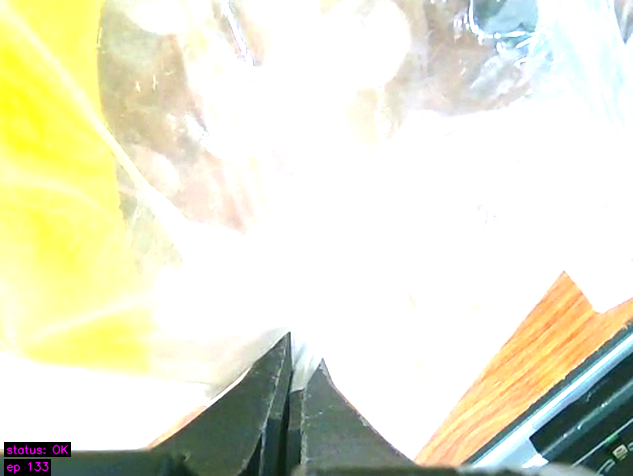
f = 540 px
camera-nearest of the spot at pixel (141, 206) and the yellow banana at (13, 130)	yellow banana at (13, 130)
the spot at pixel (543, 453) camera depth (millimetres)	292
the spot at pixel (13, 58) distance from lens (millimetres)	139
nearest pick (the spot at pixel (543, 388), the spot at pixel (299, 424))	spot at pixel (299, 424)
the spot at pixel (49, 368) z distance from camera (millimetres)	185
